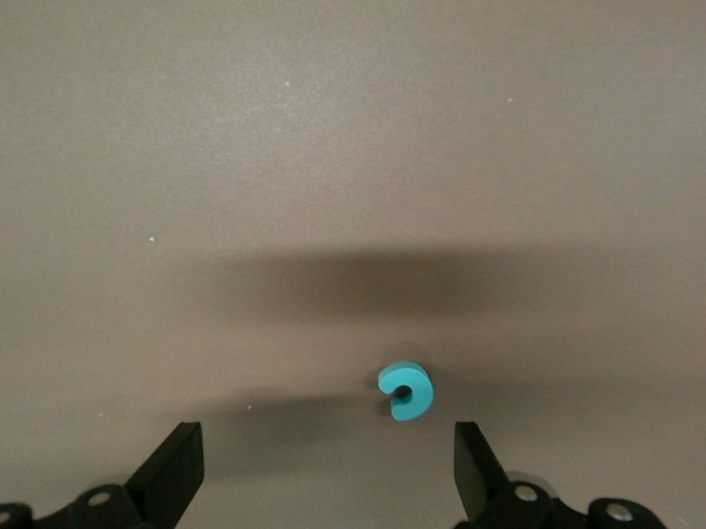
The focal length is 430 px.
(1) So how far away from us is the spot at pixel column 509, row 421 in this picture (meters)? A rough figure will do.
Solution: 0.20 meters
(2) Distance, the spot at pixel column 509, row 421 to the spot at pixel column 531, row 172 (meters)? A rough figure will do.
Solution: 0.11 meters
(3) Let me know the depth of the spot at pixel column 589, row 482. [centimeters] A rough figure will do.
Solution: 20 centimeters
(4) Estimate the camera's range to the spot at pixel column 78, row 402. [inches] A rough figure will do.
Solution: 7 inches
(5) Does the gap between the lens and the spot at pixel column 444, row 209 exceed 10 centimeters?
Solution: yes
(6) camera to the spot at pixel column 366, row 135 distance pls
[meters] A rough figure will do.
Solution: 0.17 meters
